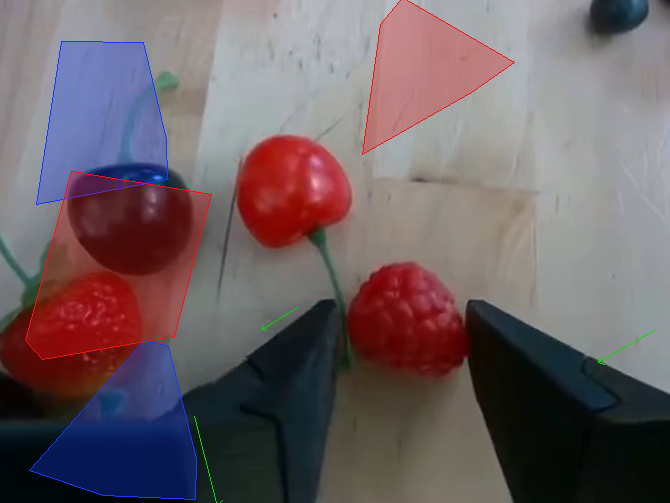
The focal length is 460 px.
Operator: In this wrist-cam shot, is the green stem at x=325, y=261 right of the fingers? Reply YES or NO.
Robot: NO.
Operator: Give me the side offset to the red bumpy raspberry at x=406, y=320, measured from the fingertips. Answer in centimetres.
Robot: left by 0.2
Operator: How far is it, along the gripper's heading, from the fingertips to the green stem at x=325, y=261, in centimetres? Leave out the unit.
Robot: 0.9
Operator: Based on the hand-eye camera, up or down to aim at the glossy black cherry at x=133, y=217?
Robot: up
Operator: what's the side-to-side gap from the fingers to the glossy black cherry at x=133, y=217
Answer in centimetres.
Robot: left by 5.9
